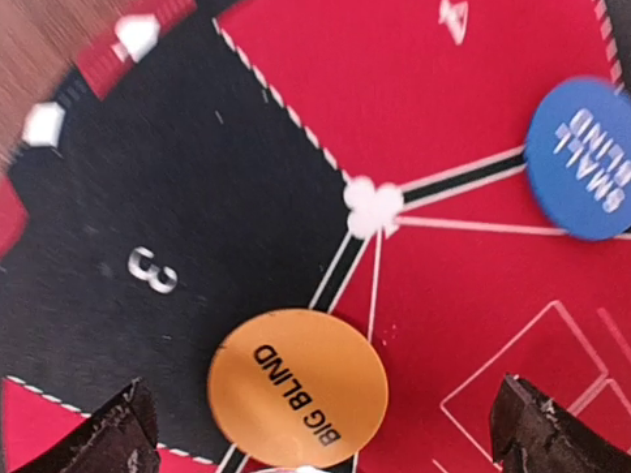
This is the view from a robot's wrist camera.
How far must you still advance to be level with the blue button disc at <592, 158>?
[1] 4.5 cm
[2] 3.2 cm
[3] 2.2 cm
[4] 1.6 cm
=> 1
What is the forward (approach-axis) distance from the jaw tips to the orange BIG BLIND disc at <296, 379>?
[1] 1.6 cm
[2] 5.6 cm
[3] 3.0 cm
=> 1
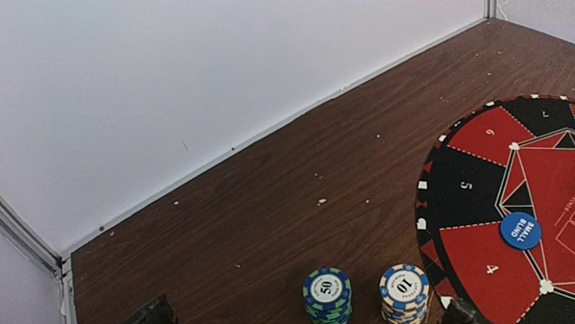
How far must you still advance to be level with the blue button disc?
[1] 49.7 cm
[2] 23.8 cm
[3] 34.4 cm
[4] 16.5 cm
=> 4
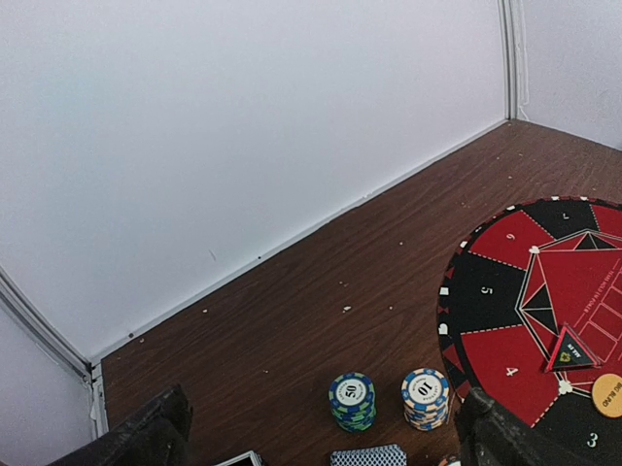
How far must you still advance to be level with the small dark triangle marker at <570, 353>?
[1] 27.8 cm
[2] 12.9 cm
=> 2
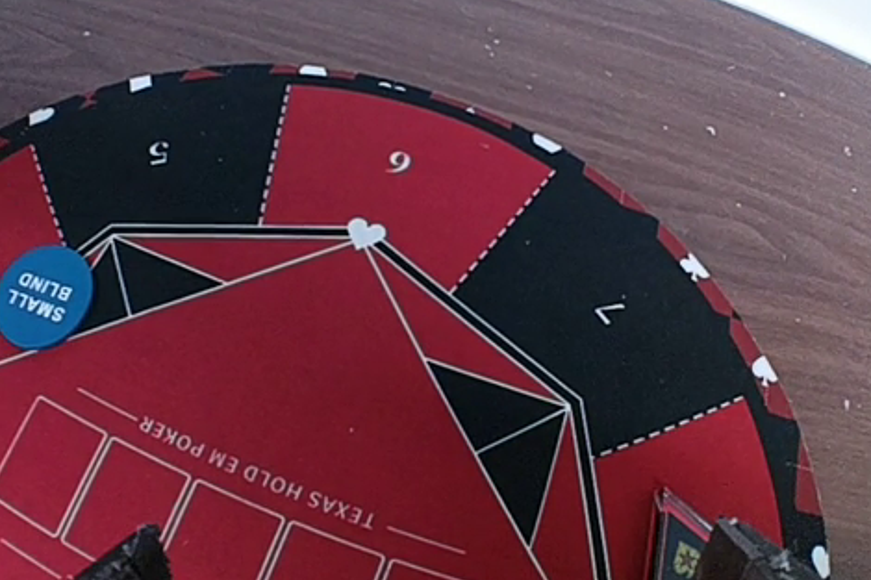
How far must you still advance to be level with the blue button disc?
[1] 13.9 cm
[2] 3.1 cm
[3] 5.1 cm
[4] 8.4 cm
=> 1
